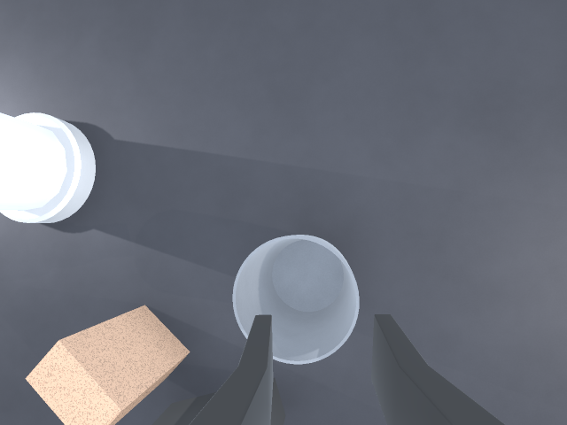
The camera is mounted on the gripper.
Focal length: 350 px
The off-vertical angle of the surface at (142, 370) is 0 degrees.
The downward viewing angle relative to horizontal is 81 degrees.
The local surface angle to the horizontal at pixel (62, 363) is 0 degrees.
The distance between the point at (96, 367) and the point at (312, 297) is 5.5 inches.
